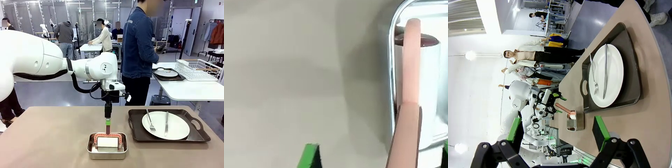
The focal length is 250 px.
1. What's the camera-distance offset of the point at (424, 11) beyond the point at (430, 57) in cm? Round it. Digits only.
3
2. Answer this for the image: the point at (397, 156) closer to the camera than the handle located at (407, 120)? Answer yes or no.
yes
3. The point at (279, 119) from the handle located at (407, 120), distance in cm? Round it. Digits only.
13
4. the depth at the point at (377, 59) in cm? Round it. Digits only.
23
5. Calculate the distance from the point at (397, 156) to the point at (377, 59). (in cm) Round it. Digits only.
11
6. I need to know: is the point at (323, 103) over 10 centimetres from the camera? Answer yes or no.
yes
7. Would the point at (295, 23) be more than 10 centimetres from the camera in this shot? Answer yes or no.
yes
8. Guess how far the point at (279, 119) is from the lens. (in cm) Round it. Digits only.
23
